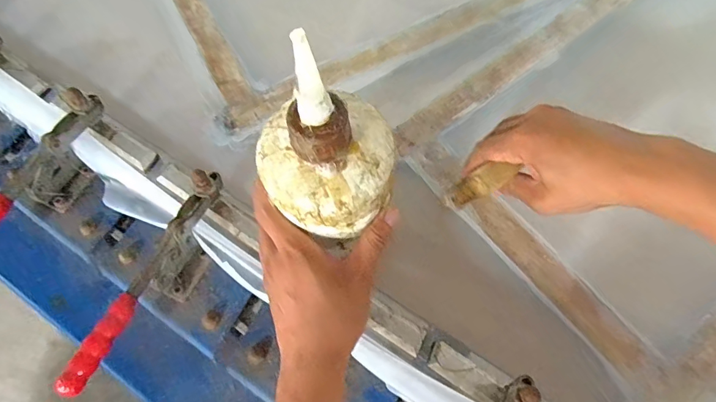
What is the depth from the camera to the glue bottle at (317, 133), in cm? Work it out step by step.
Edges: (301, 27), (301, 229)
True size across the line of sight: about 12.7 cm
Apparent size = 229 - 27 = 202 px
Focal length: about 450 px
Distance from the camera = focal length * true size / apparent size = 450 * 12.7 / 202 = 28.3 cm
